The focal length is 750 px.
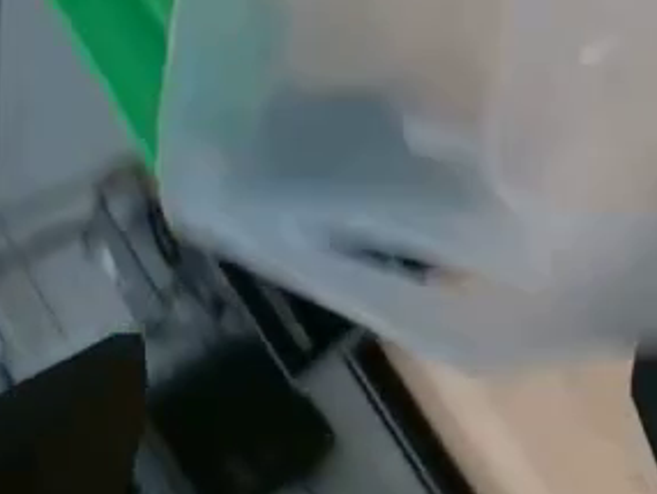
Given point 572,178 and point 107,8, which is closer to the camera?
point 572,178

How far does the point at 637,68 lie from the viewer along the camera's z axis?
0.258 m

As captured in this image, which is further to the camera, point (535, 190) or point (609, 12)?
point (535, 190)

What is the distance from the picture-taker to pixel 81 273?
11.204 ft

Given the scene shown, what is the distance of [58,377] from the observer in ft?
0.278

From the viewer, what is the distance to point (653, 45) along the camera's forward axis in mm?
250

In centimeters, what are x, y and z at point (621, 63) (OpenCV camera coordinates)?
(10.4, -6.5, 26.2)

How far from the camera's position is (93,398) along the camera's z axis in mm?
84

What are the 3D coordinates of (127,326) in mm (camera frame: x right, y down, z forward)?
(-858, 338, 3218)

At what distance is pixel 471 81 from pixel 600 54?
2.60 inches

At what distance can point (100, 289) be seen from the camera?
131.14 inches

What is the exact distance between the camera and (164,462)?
219.7 cm

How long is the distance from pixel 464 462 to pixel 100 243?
2962 mm

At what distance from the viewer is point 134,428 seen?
0.095 meters

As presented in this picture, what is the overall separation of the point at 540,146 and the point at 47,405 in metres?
0.262

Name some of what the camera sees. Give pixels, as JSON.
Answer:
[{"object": "clear basket", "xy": [630, 63]}]

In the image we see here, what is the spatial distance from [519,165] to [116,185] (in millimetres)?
2918

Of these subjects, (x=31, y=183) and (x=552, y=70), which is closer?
(x=552, y=70)
